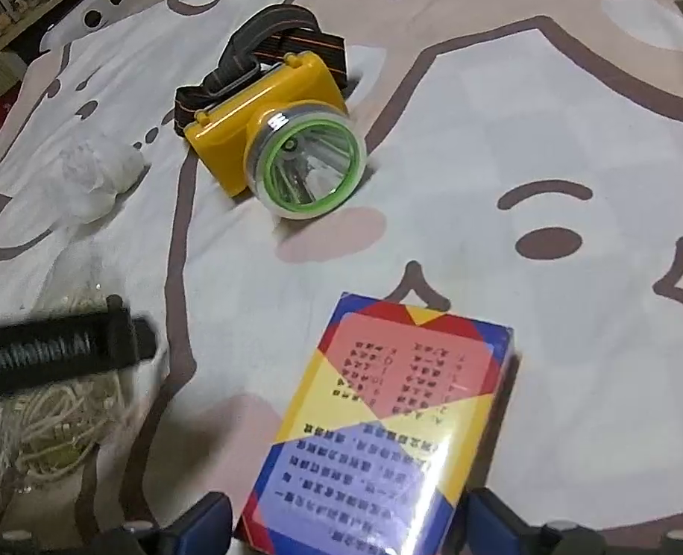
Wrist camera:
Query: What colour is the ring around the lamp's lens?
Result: The ring is green.
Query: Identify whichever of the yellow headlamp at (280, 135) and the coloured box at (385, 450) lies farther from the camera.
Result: yellow headlamp
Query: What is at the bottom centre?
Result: It is a small multicoloured box with printed text on it.
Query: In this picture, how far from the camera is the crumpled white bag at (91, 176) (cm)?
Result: 30.3
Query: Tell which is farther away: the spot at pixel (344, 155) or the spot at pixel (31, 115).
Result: spot at pixel (31, 115)
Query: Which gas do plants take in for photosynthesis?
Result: Carbon dioxide
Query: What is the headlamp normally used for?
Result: It is worn on the head to light the way hands-free.
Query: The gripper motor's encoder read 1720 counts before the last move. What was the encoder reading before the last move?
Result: The encoder read 1720 counts.
